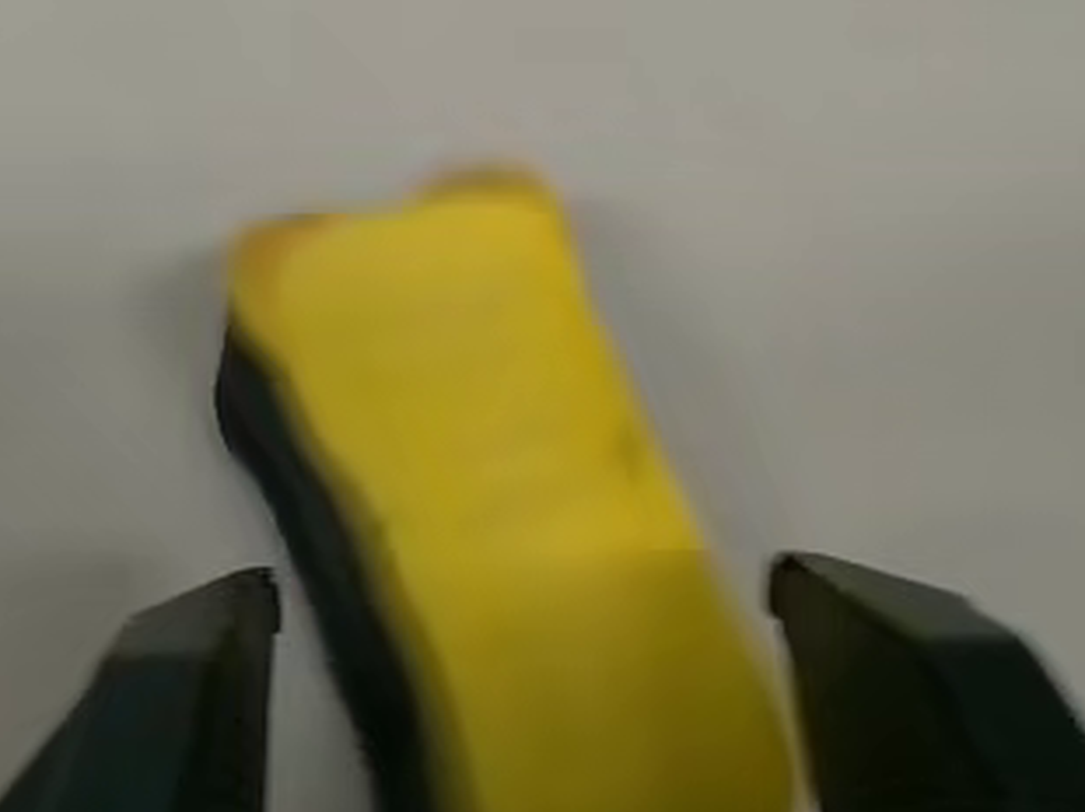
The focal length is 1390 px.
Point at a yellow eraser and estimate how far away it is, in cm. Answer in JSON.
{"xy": [491, 586], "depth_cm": 11.3}
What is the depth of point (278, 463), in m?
0.12
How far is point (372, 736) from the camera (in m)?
0.12
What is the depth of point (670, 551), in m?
0.12
